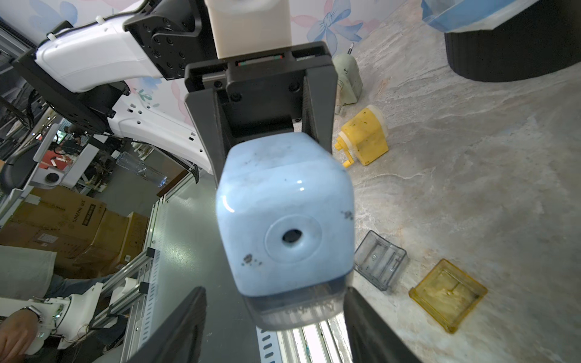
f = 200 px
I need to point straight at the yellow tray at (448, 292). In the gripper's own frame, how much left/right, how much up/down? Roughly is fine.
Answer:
right: 0.20m, then down: 0.13m
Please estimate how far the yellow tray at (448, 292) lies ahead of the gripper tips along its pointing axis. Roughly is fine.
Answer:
0.10m
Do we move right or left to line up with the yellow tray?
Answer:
right
